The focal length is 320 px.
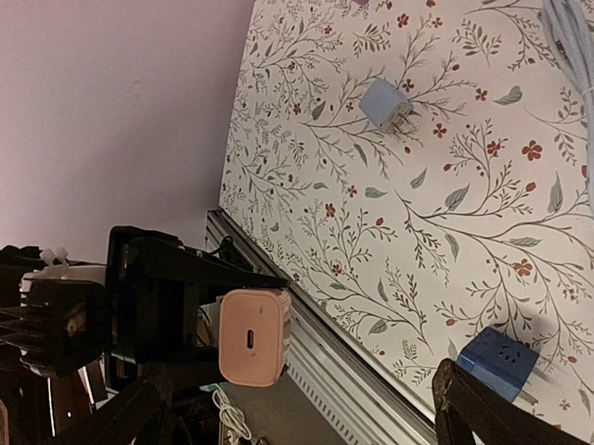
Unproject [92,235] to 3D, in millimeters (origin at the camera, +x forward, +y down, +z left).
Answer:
(614, 32, 466)

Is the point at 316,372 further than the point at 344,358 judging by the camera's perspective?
Yes

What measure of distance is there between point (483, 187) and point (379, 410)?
29.8 centimetres

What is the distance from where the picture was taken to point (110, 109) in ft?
1.735

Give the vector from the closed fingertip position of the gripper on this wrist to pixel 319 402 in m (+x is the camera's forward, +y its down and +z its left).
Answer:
(0.352, 0.235, -0.032)

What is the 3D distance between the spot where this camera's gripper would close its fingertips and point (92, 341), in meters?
0.090

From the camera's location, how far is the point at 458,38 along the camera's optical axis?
9.44 inches

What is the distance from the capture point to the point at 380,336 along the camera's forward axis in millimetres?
349

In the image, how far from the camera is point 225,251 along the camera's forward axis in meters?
0.649

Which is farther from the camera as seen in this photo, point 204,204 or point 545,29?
point 204,204

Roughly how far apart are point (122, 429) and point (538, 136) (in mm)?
299

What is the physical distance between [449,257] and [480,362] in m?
0.109

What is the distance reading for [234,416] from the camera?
716 millimetres

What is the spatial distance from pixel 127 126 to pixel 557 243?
696 millimetres

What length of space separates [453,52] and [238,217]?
1.594ft

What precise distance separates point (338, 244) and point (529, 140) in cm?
25.7

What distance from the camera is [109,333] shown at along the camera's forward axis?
149mm

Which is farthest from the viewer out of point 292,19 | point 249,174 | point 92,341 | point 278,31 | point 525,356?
point 249,174

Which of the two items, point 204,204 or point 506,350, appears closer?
point 506,350

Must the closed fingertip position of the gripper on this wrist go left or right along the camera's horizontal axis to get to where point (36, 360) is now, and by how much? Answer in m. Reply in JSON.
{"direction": "left", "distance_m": 0.087}

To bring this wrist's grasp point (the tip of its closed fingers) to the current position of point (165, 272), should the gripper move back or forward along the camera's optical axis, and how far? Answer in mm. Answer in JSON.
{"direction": "forward", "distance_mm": 60}

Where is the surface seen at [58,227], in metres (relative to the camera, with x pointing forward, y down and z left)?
(0.561, 0.015, 0.527)

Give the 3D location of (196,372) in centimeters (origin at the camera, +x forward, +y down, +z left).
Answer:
(14.6, 7.8, 5.3)

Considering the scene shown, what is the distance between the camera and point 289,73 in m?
0.462

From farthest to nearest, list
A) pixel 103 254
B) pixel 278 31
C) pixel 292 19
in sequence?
pixel 103 254, pixel 278 31, pixel 292 19

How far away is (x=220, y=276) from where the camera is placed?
15.8cm

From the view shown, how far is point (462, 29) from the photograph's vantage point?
235 mm
